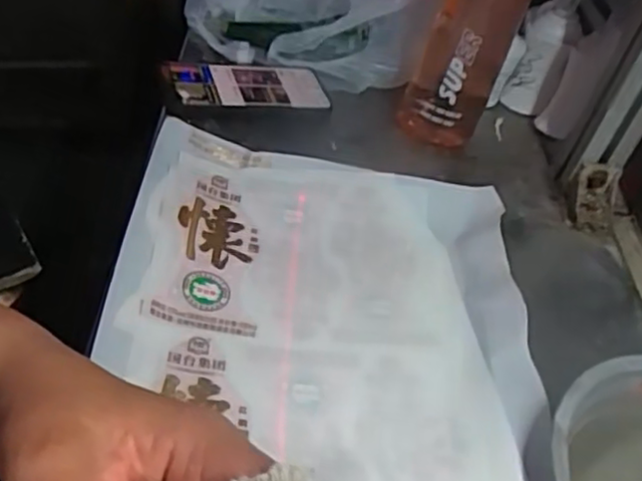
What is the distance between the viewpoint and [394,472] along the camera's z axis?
0.408 meters

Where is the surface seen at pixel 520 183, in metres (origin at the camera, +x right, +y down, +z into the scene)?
(0.194, -0.055, 0.681)

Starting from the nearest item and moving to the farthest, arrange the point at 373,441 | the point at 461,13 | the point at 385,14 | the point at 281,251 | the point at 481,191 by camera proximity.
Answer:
the point at 373,441 < the point at 281,251 < the point at 481,191 < the point at 461,13 < the point at 385,14

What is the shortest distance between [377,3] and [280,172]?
270 mm

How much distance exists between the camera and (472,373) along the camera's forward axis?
475mm

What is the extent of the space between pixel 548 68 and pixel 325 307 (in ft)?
1.383

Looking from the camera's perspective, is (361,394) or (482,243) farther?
(482,243)

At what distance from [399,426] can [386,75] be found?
41.8 cm

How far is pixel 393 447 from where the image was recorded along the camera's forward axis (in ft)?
1.379

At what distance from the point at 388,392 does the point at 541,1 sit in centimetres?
53.8

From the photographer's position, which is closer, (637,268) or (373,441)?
(373,441)

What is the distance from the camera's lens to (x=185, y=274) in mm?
484

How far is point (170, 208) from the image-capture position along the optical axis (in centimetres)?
51.5

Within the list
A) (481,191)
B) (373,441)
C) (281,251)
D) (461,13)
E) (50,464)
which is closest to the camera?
(50,464)

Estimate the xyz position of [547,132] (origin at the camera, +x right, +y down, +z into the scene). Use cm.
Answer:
(23.4, -11.1, 72.8)

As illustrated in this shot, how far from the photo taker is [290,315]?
0.488 m

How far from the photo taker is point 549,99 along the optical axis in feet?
2.454

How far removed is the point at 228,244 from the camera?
52.1cm

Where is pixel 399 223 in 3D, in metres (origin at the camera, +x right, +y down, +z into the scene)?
(0.065, -0.014, 0.580)

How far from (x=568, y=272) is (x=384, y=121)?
0.240 m

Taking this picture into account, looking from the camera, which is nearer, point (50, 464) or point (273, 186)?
point (50, 464)

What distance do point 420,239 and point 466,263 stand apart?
0.141 feet

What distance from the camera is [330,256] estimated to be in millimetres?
538
